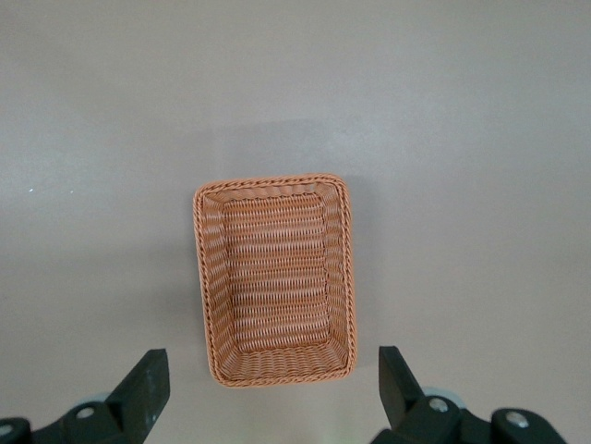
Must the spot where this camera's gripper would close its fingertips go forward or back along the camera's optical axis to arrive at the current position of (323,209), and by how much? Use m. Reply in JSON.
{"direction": "forward", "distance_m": 0.445}

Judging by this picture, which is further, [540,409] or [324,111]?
[540,409]

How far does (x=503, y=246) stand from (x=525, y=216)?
64mm

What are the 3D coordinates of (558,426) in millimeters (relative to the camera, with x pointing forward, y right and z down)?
(664, 487, 380)

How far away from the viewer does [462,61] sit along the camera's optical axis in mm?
591

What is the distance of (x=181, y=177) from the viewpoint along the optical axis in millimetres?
606

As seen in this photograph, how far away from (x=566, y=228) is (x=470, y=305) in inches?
8.49

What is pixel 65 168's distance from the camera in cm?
60.1

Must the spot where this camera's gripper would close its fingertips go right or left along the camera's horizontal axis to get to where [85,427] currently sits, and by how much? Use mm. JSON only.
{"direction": "left", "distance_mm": 47}

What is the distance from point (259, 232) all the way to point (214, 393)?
12.05 inches

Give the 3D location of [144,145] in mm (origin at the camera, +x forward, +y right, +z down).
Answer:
(599, -258, -131)

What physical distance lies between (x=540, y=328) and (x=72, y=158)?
0.88m

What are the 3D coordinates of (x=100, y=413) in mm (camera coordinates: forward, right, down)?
(103, -58, 55)

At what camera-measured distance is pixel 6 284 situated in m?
0.62

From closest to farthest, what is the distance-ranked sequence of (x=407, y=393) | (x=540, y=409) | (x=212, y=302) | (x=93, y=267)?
1. (x=407, y=393)
2. (x=212, y=302)
3. (x=93, y=267)
4. (x=540, y=409)

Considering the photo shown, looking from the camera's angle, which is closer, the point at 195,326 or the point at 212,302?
the point at 212,302

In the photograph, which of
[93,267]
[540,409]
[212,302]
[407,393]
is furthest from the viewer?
[540,409]

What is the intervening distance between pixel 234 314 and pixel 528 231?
1.770ft

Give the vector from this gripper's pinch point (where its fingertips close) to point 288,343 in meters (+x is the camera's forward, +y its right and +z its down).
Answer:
(0.480, -0.006, 0.157)

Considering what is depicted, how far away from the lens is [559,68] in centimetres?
59.4

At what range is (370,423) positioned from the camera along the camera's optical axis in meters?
0.66

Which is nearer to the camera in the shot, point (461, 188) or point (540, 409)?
point (461, 188)

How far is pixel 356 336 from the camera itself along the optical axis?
1.945 feet

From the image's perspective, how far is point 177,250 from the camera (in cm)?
61.9

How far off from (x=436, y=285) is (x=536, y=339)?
217 millimetres

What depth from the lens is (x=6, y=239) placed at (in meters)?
0.61

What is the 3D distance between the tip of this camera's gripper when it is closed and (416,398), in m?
0.07
